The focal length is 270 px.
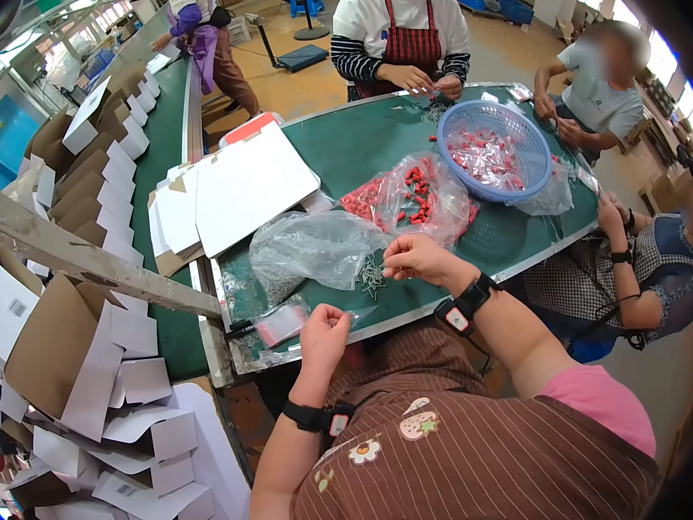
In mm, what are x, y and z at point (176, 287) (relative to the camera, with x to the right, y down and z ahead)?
(-289, 46, 385)

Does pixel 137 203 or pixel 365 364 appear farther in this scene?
pixel 137 203

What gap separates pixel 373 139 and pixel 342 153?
0.291ft

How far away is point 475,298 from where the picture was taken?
37.2cm

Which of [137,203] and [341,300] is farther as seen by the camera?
[137,203]

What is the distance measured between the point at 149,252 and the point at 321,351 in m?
0.543

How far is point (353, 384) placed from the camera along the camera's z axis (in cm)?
50.9

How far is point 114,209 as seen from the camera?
1.691 feet

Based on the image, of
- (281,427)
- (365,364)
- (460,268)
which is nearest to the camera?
(281,427)

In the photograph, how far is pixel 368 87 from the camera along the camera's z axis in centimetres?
80.3

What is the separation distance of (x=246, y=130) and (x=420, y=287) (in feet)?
3.079

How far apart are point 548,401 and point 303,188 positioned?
1.771 feet

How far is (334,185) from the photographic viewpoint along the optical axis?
1.953 feet

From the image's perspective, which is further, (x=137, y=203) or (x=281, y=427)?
(x=137, y=203)

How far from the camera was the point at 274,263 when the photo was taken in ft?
1.634

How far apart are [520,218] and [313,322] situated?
54.5 cm

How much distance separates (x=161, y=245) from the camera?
55.5cm

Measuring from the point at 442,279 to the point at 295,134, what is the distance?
1.746 feet

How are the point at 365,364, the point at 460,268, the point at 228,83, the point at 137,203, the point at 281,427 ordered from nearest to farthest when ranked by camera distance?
the point at 281,427 → the point at 460,268 → the point at 365,364 → the point at 137,203 → the point at 228,83

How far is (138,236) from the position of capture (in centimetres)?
58.5

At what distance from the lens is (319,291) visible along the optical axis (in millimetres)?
519

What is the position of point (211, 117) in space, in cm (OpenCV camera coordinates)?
(-104.5, -115.2, 169.9)

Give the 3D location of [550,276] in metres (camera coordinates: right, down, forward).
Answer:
(0.712, 0.051, 0.724)
